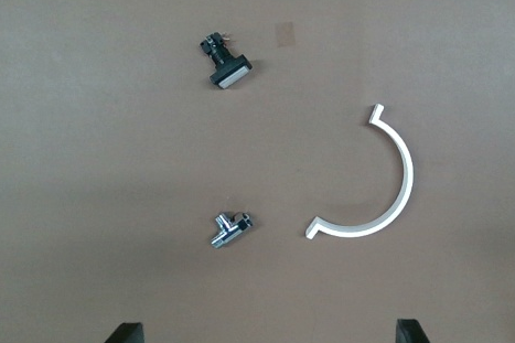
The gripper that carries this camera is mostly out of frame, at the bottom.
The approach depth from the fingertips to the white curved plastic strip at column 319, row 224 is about 39cm.
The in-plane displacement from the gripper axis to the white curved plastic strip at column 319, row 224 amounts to 4cm right and 4cm down.
